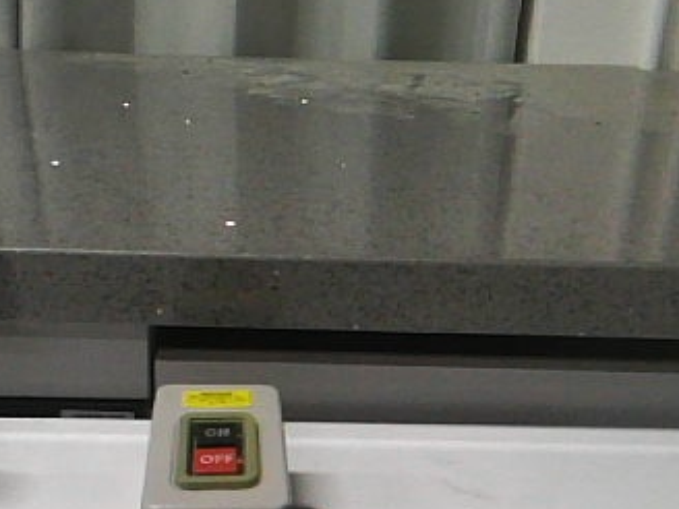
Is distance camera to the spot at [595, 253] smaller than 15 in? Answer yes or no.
no

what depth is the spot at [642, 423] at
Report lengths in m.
0.558 m

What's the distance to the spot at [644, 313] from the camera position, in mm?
519 mm

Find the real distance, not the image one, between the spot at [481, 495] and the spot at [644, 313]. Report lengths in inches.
4.9 in

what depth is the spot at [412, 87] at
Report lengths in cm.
95.4 cm

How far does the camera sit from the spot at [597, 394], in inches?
21.7 in

